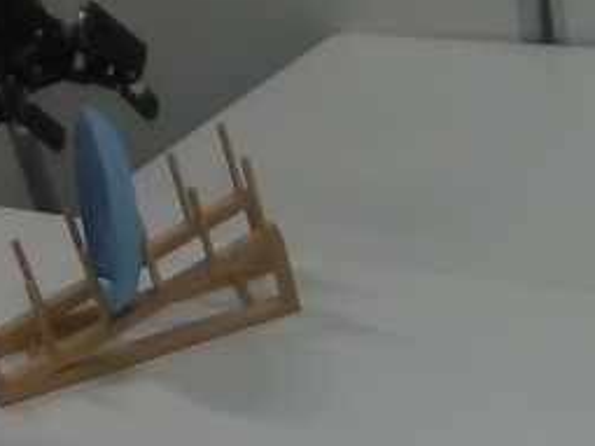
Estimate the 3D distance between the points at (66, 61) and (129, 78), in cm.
4.7
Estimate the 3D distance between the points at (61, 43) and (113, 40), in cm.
3.6
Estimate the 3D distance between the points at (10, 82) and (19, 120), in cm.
5.3
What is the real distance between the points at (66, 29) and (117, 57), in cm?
4.1
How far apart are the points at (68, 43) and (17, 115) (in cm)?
9.6
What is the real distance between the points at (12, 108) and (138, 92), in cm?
9.8
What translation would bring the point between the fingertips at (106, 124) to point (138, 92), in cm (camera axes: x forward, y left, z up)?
-4.4, -3.7, 1.8
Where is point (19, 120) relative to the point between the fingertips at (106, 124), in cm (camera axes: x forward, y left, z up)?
-2.3, 6.1, 0.0
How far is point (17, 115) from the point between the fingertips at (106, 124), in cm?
6.7
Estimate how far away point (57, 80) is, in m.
1.068
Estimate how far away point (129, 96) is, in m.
1.083
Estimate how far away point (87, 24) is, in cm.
102.4
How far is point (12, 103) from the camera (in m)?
1.082
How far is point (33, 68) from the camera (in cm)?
104.4
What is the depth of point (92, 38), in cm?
102.7
